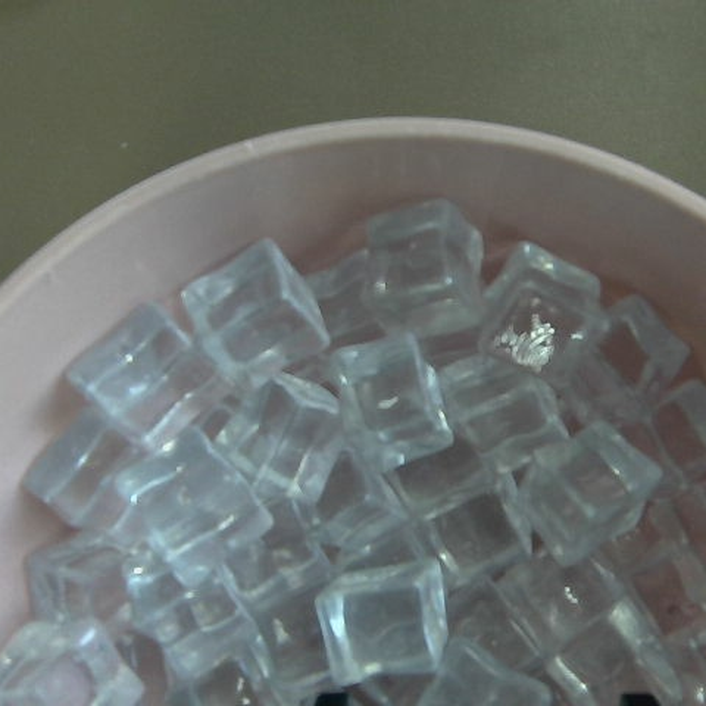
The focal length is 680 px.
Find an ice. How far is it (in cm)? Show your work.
Location: (252, 309)
Edges: (204, 348), (307, 284)
Span in pixels = sqrt((307 - 204)**2 + (348 - 284)**2) = 121 px
Actual span ~ 2.7 cm
Depth = focal length * actual span / span in pixels = 680 * 2.7 / 121 = 15.2 cm
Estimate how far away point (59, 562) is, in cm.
15.5
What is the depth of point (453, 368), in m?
0.155
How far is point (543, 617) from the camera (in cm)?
15.9
